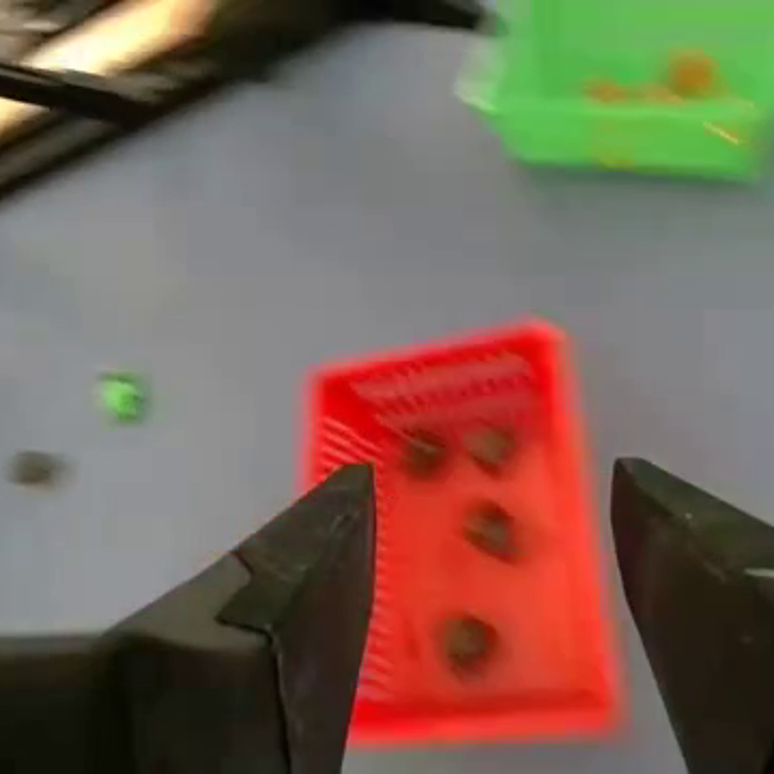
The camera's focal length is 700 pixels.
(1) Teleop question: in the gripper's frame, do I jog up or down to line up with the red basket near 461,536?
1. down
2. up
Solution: 1.
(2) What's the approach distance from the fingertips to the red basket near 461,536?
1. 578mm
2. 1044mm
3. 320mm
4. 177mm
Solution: 4.
